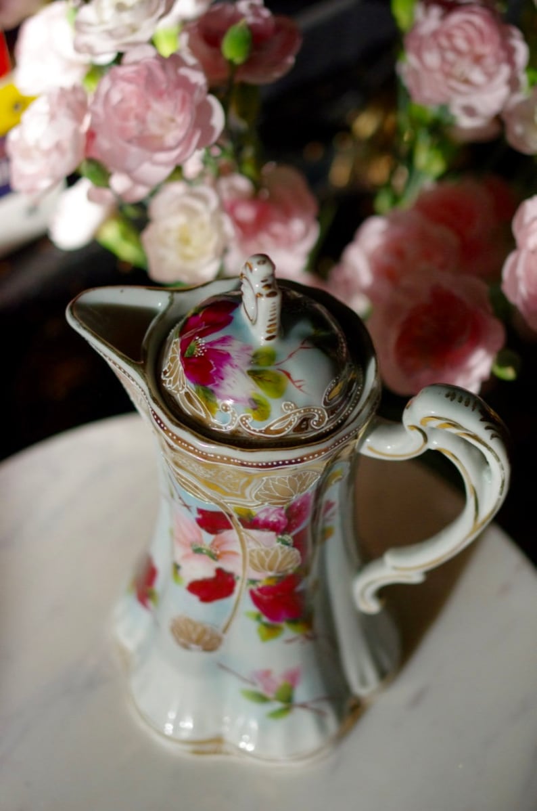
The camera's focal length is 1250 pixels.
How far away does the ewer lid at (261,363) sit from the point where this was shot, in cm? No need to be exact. 50 centimetres, roughly.
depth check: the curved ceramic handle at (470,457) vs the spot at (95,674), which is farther the spot at (95,674)
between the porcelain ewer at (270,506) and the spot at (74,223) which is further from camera The more distant is the spot at (74,223).
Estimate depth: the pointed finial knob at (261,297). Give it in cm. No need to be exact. It's roughly 48 centimetres from the lens.
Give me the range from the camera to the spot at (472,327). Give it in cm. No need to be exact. Depth: 63 centimetres.
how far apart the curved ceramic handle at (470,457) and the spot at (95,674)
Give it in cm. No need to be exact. They're about 23 centimetres apart.
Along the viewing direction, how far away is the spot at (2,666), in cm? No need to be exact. Somewhere near 62 centimetres.
